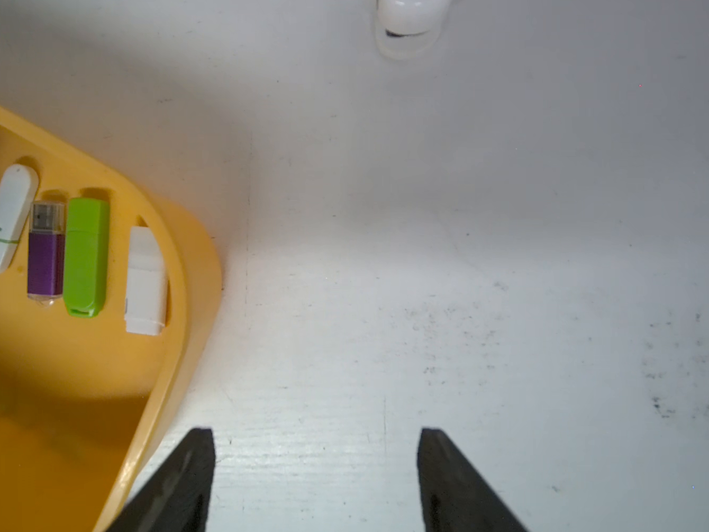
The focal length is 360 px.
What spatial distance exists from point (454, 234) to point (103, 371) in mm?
197

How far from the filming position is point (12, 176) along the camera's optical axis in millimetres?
164

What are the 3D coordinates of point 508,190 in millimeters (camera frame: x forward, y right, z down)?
(179, 71, -34)

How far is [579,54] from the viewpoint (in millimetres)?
174

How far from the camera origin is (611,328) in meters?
0.186

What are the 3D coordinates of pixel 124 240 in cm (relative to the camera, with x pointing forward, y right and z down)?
(17.5, -12.4, -1.3)

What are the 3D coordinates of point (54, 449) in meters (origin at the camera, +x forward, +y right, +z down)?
(0.175, -0.162, 0.092)

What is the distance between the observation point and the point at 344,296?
0.181 meters

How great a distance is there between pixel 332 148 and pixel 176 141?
8.2cm

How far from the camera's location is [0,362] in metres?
0.179

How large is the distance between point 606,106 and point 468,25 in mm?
71

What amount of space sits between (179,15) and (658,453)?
0.305 m

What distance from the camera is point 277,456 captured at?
7.36 inches

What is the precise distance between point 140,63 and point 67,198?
0.078m

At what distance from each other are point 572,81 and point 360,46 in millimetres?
98

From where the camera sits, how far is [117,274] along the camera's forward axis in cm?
17.7

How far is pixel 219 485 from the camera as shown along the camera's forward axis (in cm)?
18.7

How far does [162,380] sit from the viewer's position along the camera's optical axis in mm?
117
